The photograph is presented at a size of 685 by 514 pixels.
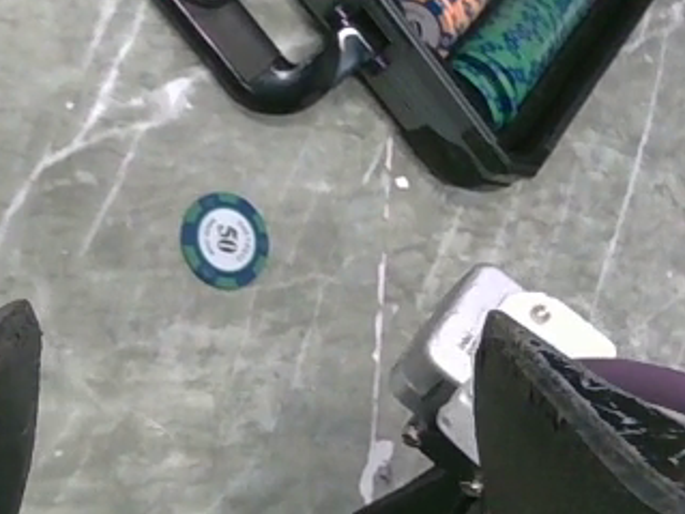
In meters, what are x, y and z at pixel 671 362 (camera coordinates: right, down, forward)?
(0.187, 0.059, 0.541)

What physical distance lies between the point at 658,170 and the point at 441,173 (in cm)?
18.9

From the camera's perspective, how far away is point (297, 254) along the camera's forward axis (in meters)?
0.402

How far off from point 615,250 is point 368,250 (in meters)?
0.175

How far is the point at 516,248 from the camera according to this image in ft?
1.580

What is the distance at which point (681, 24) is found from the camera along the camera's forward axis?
61.1 centimetres

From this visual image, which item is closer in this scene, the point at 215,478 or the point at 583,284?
the point at 215,478

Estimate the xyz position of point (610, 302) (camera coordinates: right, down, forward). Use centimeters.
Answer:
(14.7, 2.4, 51.8)

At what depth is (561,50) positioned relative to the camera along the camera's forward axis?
474 mm

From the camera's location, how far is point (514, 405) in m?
0.123

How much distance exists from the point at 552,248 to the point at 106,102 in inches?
9.95

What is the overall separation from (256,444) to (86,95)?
0.504ft

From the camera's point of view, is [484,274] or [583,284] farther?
[583,284]

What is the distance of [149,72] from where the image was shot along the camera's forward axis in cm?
37.4

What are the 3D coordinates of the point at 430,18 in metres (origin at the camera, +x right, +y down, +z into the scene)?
(0.039, -0.107, 0.414)

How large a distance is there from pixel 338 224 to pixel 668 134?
0.878ft

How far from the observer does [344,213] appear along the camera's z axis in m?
0.421

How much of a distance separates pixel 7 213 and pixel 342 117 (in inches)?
6.49

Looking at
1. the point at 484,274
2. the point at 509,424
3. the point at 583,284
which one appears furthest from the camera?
the point at 583,284

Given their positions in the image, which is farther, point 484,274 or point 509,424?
point 484,274

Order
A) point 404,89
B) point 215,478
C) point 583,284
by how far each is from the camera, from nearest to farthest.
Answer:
point 215,478 → point 404,89 → point 583,284

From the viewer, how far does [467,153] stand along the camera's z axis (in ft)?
1.393

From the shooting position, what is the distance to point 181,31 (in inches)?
14.87
